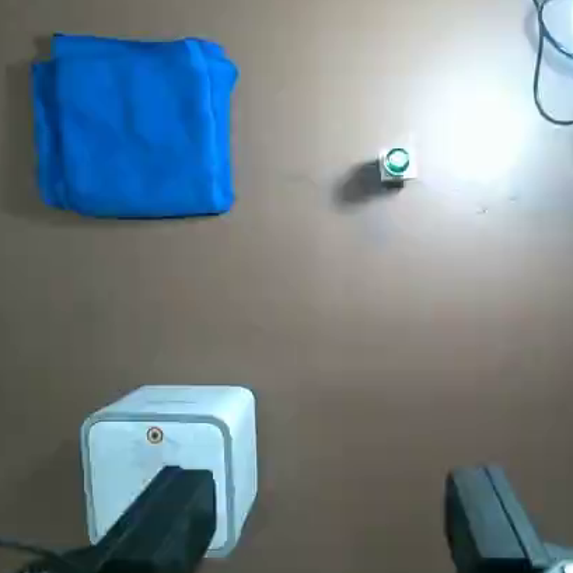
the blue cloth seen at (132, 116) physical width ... 8 in
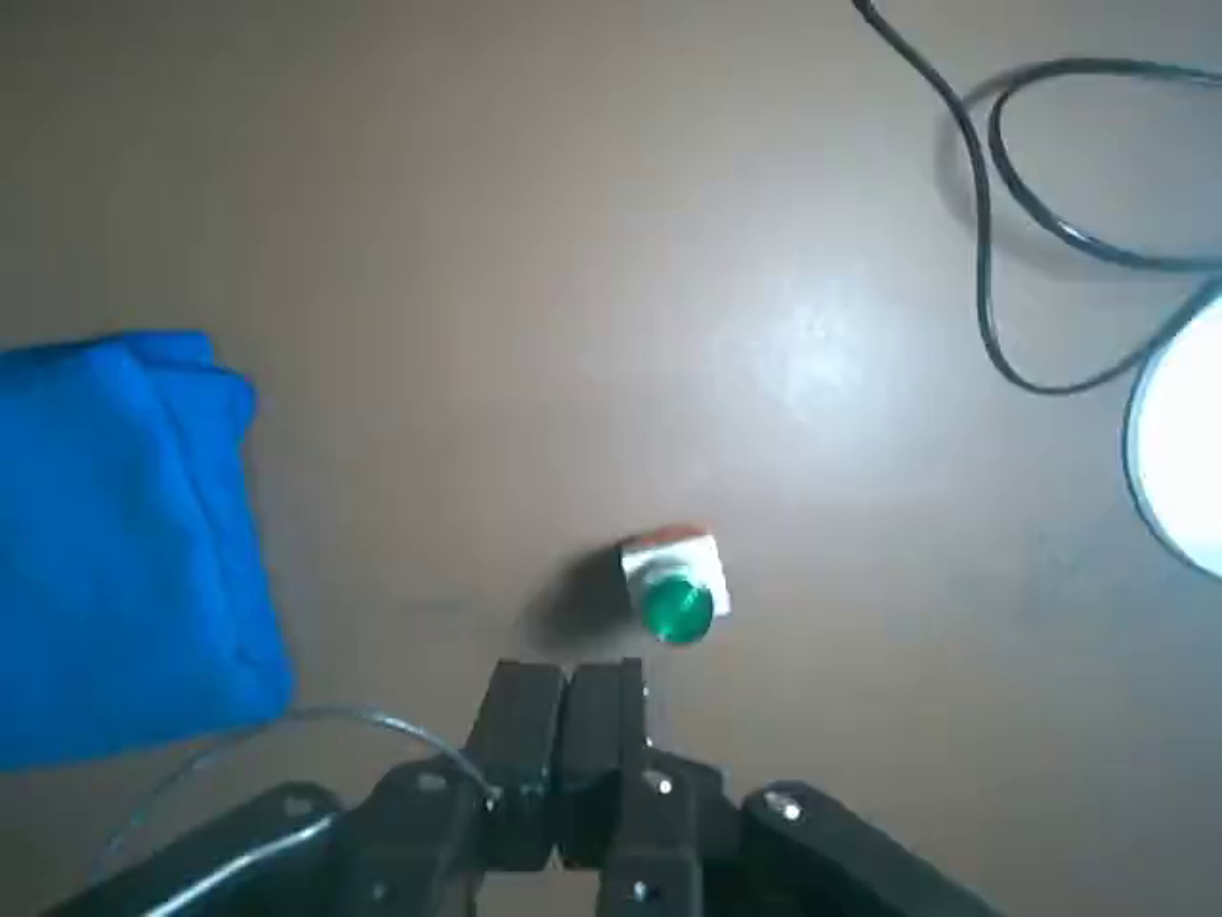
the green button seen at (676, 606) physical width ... 1 in
